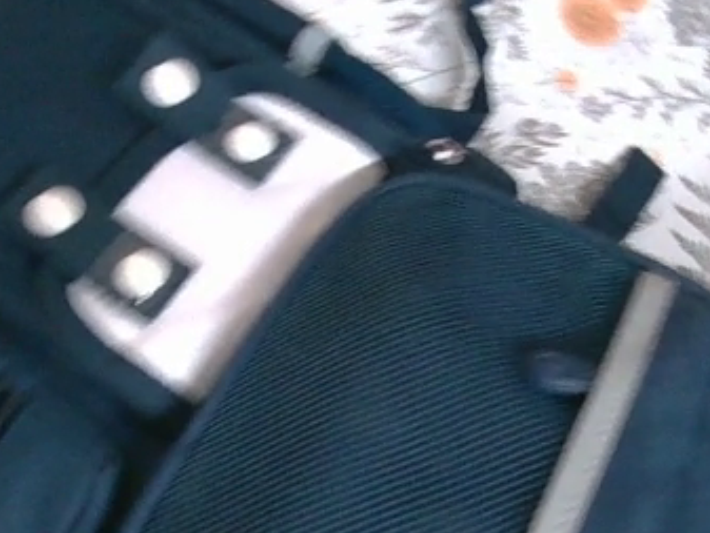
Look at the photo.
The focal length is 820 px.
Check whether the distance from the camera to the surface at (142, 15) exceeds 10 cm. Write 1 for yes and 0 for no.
1
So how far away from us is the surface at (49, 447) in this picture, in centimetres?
Depth: 23.2 cm.
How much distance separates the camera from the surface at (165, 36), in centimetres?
28.5 cm.
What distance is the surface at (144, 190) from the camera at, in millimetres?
The surface at (144, 190) sits about 268 mm away.
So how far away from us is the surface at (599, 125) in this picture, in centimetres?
I'd estimate 47.0 cm.
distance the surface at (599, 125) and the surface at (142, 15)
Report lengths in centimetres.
Somewhere around 27.1 cm.
